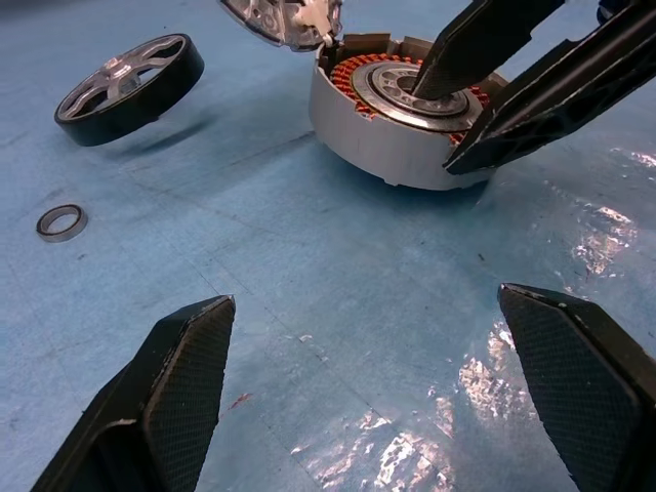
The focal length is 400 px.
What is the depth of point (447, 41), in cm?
14.9
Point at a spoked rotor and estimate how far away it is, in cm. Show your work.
Position in the image: (129, 86)
Endpoints: (71, 138), (192, 43)
Size in pixels = sqrt((192 - 71)**2 + (138 - 43)**2) = 154 px
True size ~ 8.1 cm
Depth = focal length * true size / size in pixels = 400 * 8.1 / 154 = 21.0 cm
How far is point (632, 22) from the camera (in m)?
0.10
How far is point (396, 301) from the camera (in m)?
0.15
